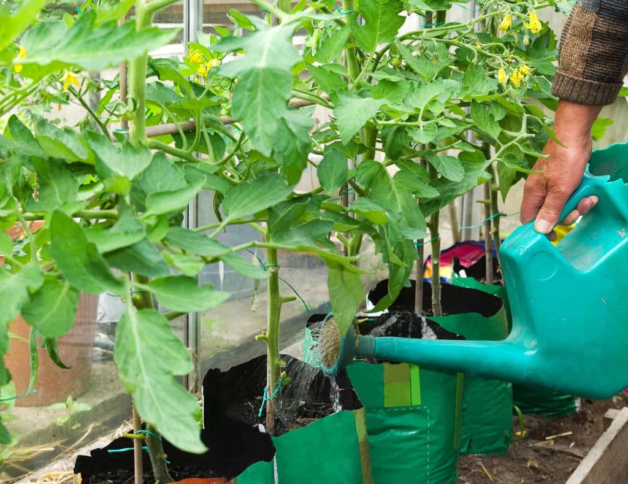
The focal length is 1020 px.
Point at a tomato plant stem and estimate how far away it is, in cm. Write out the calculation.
Position in the image: (272, 338)
Endpoints: (271, 434), (273, 249)
Span in the image = √((273 − 271)² + (434 − 249)²) = 185 px
Physical span ≈ 26.6 cm
Depth = focal length × physical span ÷ span in the image = 1020 × 26.6 ÷ 185 = 146.7 cm
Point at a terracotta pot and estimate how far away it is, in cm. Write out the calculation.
Position in the image: (48, 370)
Endpoints: (16, 403), (97, 296)
Span in the image = √((97 − 16)² + (403 − 296)²) = 134 px
Physical span ≈ 26.5 cm
Depth = focal length × physical span ÷ span in the image = 1020 × 26.5 ÷ 134 = 201.7 cm
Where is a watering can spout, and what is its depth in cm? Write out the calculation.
Position in the image: (456, 356)
Endpoints: (357, 346), (534, 365)
Span in the image = √((534 − 357)² + (365 − 346)²) = 178 px
Physical span ≈ 27.0 cm
Depth = focal length × physical span ÷ span in the image = 1020 × 27.0 ÷ 178 = 154.7 cm
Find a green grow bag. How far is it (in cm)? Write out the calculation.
Position in the image: (480, 387)
Endpoints: (474, 278), (489, 454)
Span in the image = √((489 − 474)² + (454 − 278)²) = 177 px
Physical span ≈ 33.9 cm
Depth = focal length × physical span ÷ span in the image = 1020 × 33.9 ÷ 177 = 195.4 cm
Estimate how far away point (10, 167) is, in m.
1.133
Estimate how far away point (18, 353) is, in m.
1.942
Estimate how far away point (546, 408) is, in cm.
219.5
